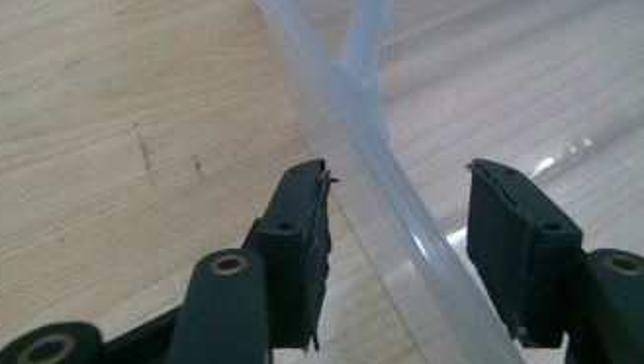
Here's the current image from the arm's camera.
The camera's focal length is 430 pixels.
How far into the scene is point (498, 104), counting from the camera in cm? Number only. 20.3
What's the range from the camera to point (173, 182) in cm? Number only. 19.9
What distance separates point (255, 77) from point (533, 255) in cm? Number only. 18.0
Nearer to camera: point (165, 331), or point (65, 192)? point (165, 331)
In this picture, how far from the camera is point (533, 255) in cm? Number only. 7.2
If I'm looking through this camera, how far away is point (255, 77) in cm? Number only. 22.2
